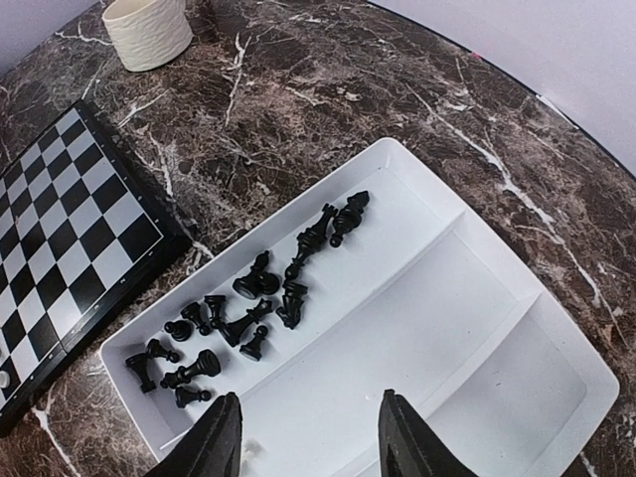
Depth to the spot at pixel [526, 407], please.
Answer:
The spot at pixel [526, 407] sits about 0.189 m away.
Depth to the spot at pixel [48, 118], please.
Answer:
The spot at pixel [48, 118] sits about 0.357 m away.
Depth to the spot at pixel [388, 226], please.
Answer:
The spot at pixel [388, 226] sits about 0.252 m away.
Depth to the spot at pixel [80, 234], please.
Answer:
The spot at pixel [80, 234] sits about 0.256 m away.
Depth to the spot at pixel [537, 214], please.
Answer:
The spot at pixel [537, 214] sits about 0.251 m away.
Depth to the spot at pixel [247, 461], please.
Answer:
The spot at pixel [247, 461] sits about 0.192 m away.
